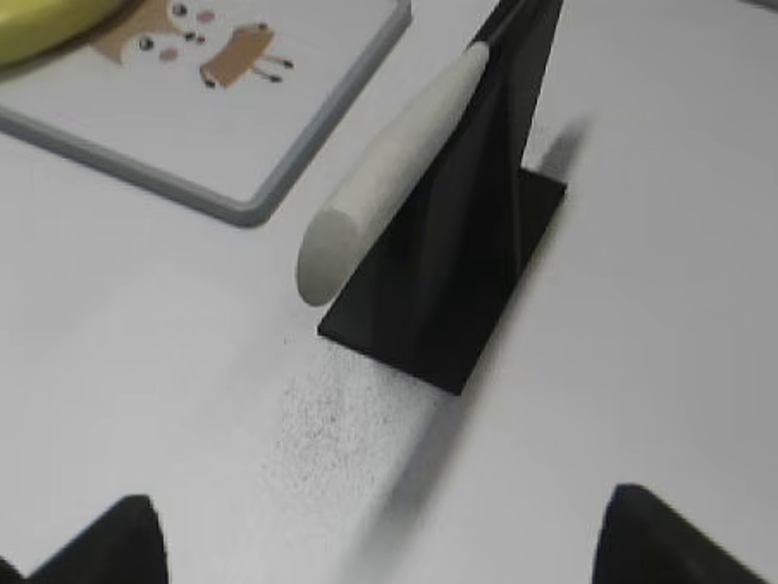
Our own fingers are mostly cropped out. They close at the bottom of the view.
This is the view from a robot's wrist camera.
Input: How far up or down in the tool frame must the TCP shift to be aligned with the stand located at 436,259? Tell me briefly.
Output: The gripper should go 3.0 centimeters down.
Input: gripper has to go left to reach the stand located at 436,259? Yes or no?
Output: no
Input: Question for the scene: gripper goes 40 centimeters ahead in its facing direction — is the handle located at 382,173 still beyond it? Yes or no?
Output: no
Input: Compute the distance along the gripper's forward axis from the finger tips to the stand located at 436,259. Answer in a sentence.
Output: The gripper's remaining advance to be level with the stand located at 436,259 is 25.6 centimeters.
